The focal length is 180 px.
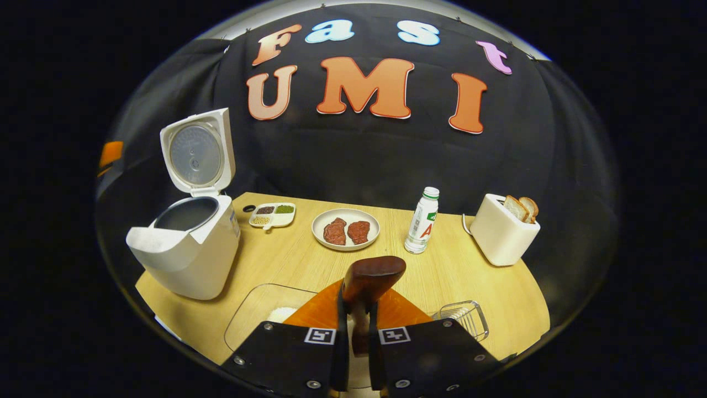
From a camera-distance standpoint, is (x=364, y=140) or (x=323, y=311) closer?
(x=323, y=311)

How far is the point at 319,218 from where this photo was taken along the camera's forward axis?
0.536m

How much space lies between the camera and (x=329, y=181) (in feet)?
2.437

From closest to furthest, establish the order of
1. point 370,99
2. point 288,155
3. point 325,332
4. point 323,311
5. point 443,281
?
point 325,332 < point 323,311 < point 443,281 < point 370,99 < point 288,155

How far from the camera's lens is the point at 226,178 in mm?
337

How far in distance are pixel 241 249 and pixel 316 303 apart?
430 millimetres

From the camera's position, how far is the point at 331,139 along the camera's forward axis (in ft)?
2.124

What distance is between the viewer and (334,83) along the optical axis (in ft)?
1.719

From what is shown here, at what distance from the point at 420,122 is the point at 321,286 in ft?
2.144

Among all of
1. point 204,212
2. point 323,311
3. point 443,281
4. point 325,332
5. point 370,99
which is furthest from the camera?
point 370,99

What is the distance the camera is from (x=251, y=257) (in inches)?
14.99

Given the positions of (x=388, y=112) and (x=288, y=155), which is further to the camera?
(x=288, y=155)

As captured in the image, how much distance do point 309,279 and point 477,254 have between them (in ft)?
1.524

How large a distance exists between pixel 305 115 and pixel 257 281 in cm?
66.4

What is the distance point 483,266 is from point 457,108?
2.021ft

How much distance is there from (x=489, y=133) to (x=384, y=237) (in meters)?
0.625

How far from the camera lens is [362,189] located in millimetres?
733

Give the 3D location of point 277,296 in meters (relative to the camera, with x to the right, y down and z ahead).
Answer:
(-0.155, 0.209, 0.278)

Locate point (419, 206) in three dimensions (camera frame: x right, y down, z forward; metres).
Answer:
(0.147, 0.010, 0.390)

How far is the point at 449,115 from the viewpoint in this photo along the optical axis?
518 millimetres

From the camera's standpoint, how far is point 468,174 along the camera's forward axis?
0.612 metres

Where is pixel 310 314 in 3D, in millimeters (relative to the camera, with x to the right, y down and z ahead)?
(-27, 76, 84)

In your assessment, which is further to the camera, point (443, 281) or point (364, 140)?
point (364, 140)
